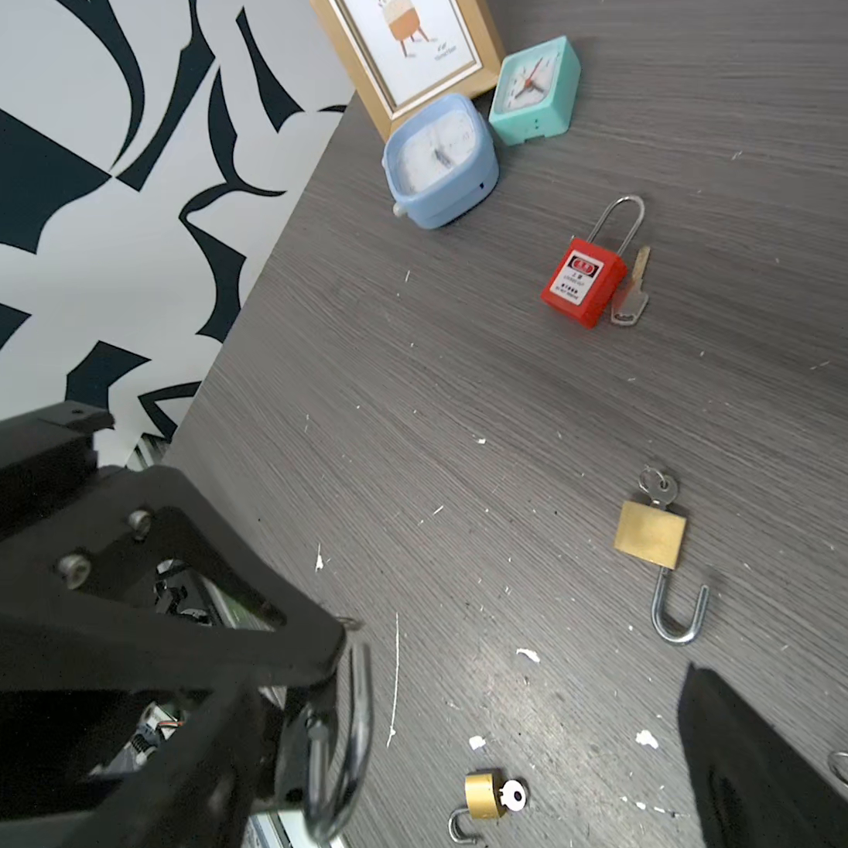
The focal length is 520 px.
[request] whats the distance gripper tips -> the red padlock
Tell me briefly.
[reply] 284 mm in a straight line.
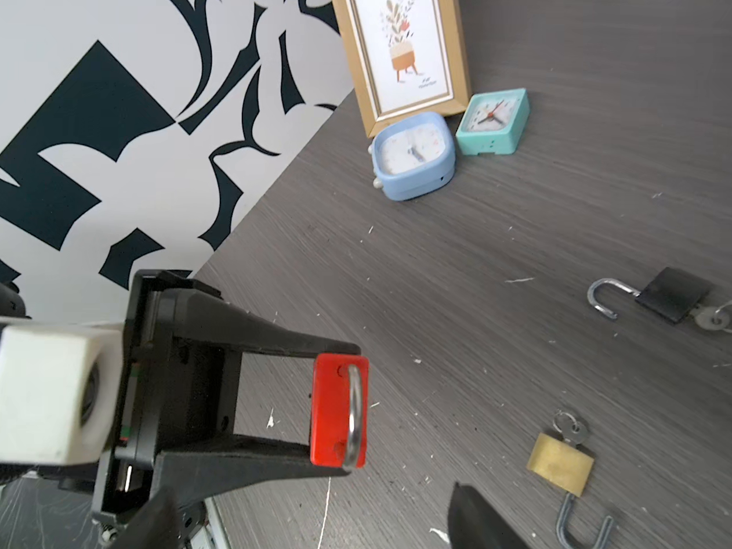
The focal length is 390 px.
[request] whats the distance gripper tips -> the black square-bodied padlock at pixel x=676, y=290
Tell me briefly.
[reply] 326 mm in a straight line.
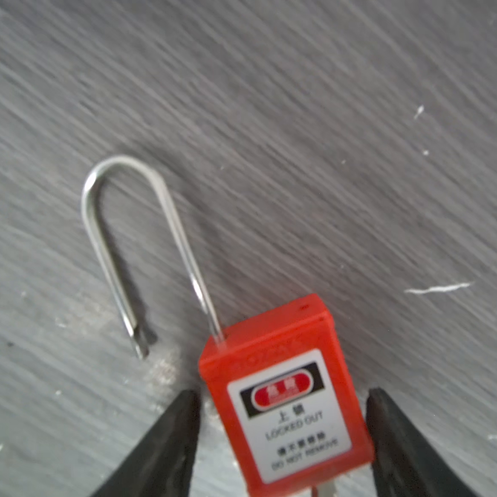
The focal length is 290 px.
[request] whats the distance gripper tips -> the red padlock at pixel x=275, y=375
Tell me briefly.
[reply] 25 mm in a straight line.
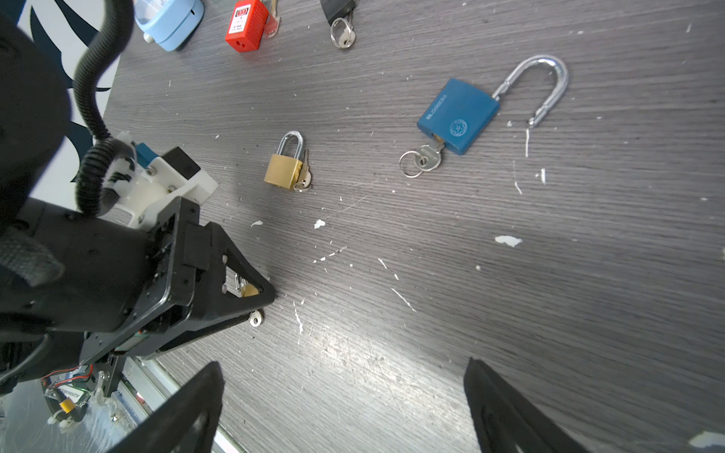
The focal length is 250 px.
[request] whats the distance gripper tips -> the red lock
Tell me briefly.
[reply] 339 mm in a straight line.
